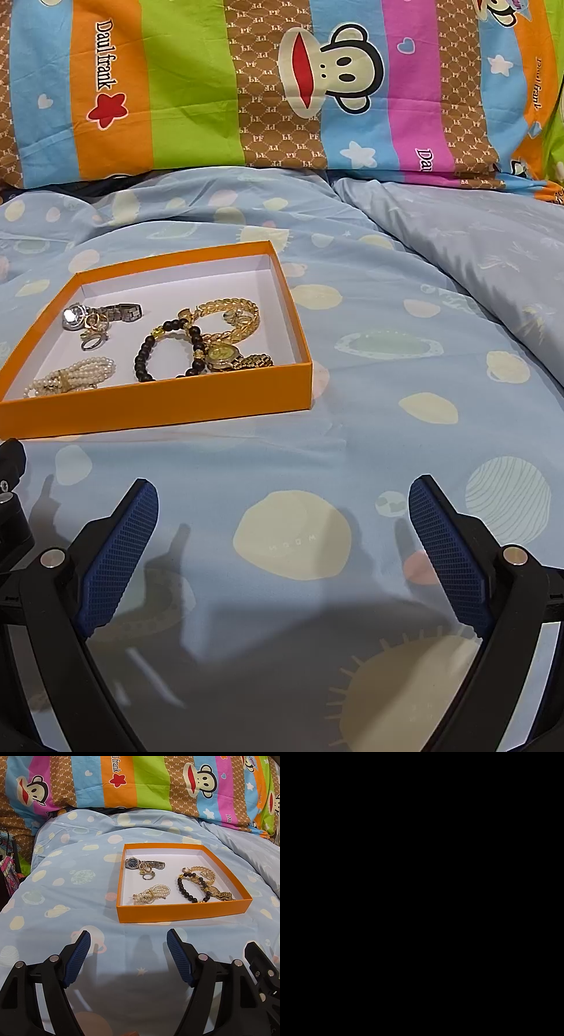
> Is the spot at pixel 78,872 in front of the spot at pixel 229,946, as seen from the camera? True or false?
false
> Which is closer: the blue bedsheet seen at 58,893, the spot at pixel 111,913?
the spot at pixel 111,913
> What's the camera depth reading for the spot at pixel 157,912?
15.2 centimeters
